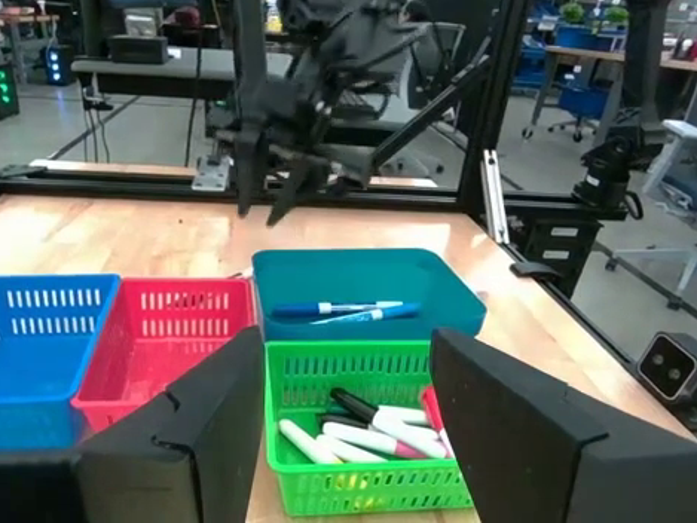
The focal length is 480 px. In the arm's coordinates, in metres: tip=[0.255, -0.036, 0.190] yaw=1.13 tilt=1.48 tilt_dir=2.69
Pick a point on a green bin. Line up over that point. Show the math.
Green bin: pixel (358, 436)
Going straight down, the gripper lands: below the picture
Gap right in the picture: about 0.043 m
Gap up in the picture: about 0.148 m
Picture right, in the arm's axes = (cos(yaw), sin(yaw)) = (cos(1.13), sin(1.13)) = (0.427, 0.904)
Picture up, in the arm's axes = (-sin(yaw), cos(yaw)) = (-0.904, 0.427)
Move = gap right * picture right + gap up * picture up = 0.043 * (0.427, 0.904) + 0.148 * (-0.904, 0.427) = (-0.115, 0.102) m
New position = tip + move = (0.255, -0.036) + (-0.115, 0.102) = (0.140, 0.066) m
Length of the move = sqrt((-0.115)^2 + 0.102^2) = 0.154 m
Lined up already (within 0.02 m)? 0.154 >= 0.02, so no
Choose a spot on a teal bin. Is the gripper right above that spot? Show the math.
Teal bin: pixel (363, 278)
Going straight down, the gripper lands: below the picture
Gap right in the picture: about 0.064 m
Gap up in the picture: about 0.329 m
Picture right, in the arm's axes = (cos(yaw), sin(yaw)) = (cos(1.13), sin(1.13)) = (0.427, 0.904)
Picture up, in the arm's axes = (-sin(yaw), cos(yaw)) = (-0.904, 0.427)
Move = gap right * picture right + gap up * picture up = 0.064 * (0.427, 0.904) + 0.329 * (-0.904, 0.427) = (-0.270, 0.198) m
New position = tip + move = (0.255, -0.036) + (-0.270, 0.198) = (-0.015, 0.162) m
Length of the move = sqrt((-0.270)^2 + 0.198^2) = 0.335 m
Lined up (within 0.02 m)? 0.335 >= 0.02, so no
